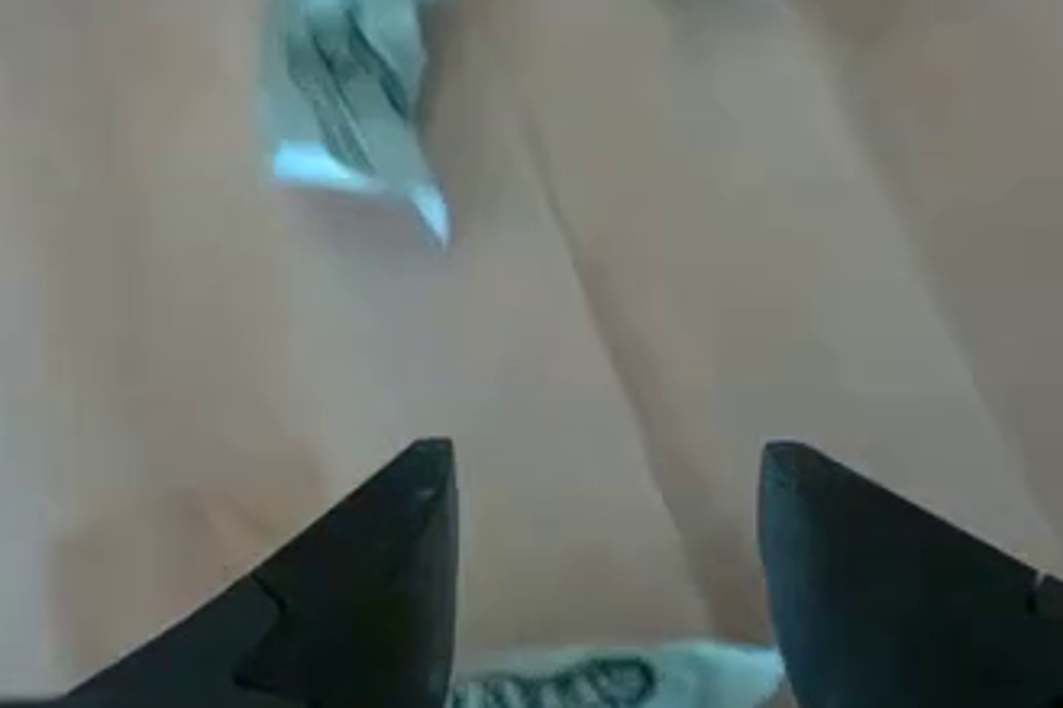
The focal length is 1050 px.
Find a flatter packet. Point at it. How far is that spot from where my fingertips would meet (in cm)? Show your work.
Where the fingertips would meet: pixel (613, 487), depth ≈ 11.0 cm
Flatter packet: pixel (347, 56), depth ≈ 16.2 cm
Forward = object depth - fingertip depth = 16.2 - 11.0 = 5.2 cm
Right of the fingertips ≈ -3.6 cm
Down from the fingertips ≈ -5.7 cm
Straight-line distance = √(forward² + right² + down²) = √(5.2² + (-3.6)² + (-5.7)²) = 8.5 cm
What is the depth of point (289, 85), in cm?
16.3
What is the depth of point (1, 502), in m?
0.153
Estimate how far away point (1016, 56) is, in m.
0.156
